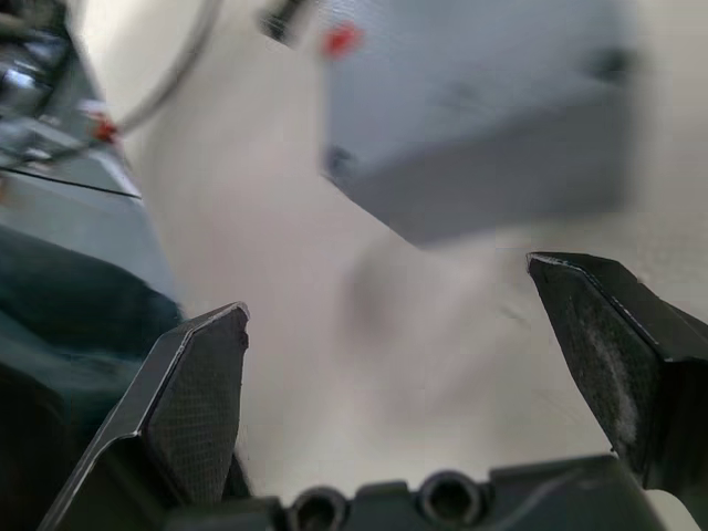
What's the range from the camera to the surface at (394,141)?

Depth: 3.8 in.

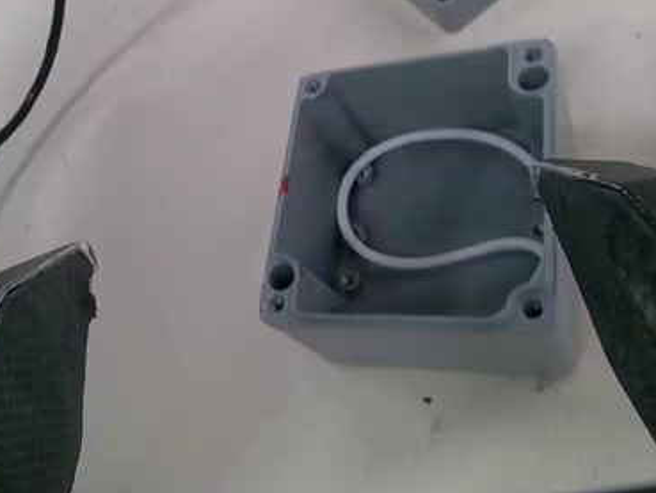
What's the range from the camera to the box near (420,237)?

Depth: 8.4 in.

